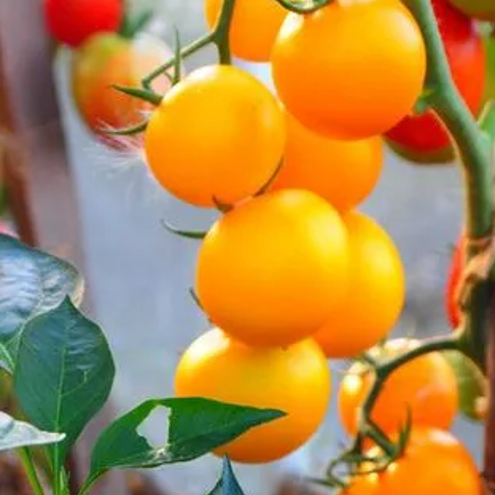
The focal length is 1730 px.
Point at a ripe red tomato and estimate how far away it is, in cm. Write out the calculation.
Pixel: (463, 74)
Endpoints: (425, 161), (462, 13)
Size in pixels = √((462 - 425)² + (161 - 13)²) = 153 px
Real size ≈ 4.3 cm
Distance = focal length × real size / size in pixels = 1730 × 4.3 / 153 = 48.6 cm
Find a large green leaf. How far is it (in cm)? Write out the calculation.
Pixel: (182, 433)
Endpoints: (93, 452), (279, 411)
Size in pixels = √((279 - 93)² + (452 - 411)²) = 190 px
Real size ≈ 4.0 cm
Distance = focal length × real size / size in pixels = 1730 × 4.0 / 190 = 36.4 cm
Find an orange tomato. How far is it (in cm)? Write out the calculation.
Pixel: (260, 389)
Endpoints: (183, 354), (322, 419)
Size in pixels = √((322 - 183)² + (419 - 354)²) = 153 px
Real size ≈ 3.8 cm
Distance = focal length × real size / size in pixels = 1730 × 3.8 / 153 = 43.0 cm
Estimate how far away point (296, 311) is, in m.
0.41
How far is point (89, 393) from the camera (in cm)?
36.6
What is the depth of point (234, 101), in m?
0.40
